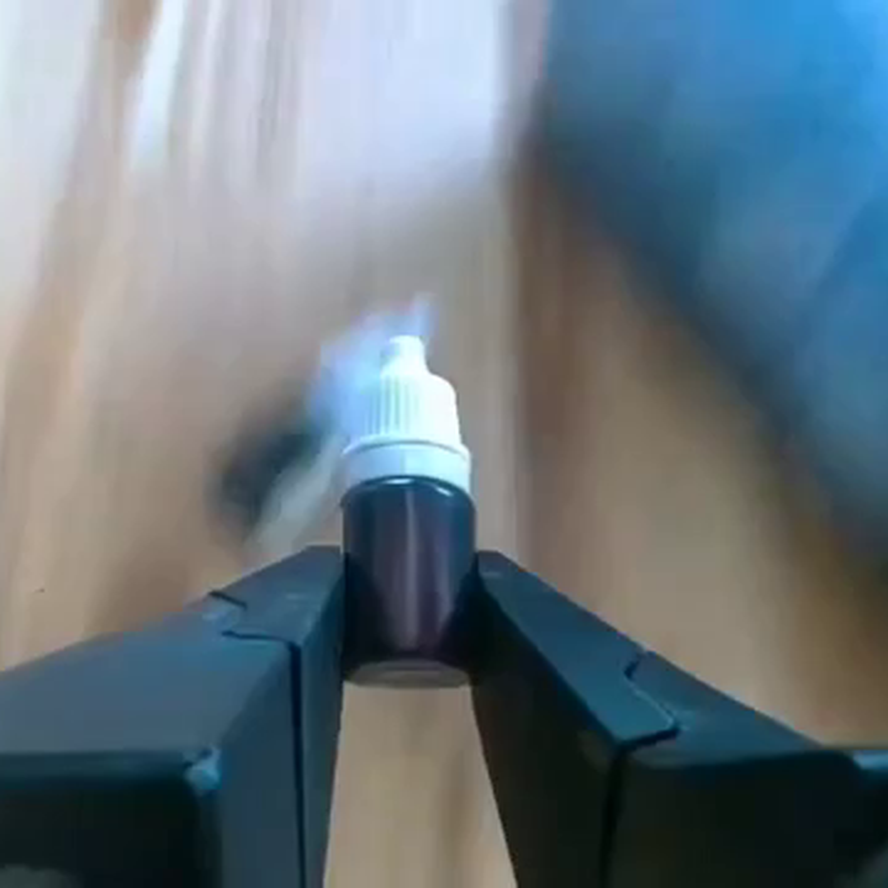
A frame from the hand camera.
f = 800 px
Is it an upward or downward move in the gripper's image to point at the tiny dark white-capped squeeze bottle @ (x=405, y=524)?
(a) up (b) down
a
